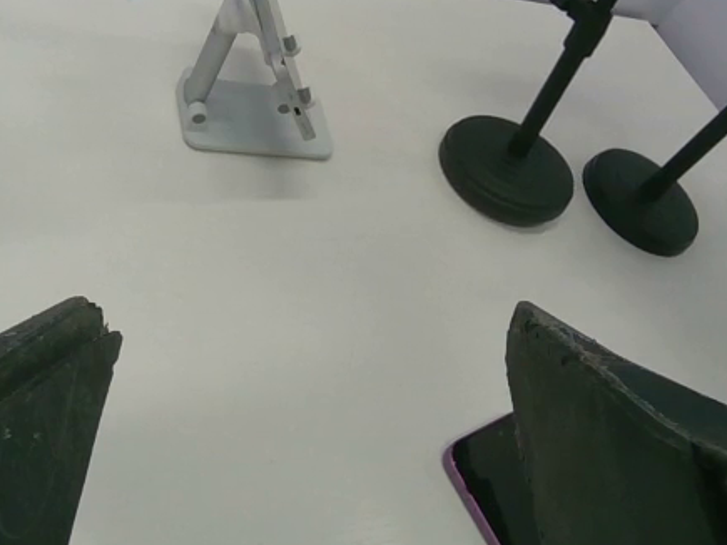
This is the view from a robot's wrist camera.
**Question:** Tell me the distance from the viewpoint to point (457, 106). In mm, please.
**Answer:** ~633 millimeters

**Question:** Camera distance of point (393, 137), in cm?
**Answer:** ~57.0 centimeters

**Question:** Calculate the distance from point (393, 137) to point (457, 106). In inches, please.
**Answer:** ~3.7 inches

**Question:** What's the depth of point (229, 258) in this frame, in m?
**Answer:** ~0.440 meters

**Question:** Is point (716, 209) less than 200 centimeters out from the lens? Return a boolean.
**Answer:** true

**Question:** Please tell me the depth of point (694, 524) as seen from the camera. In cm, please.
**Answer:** ~7.3 centimeters

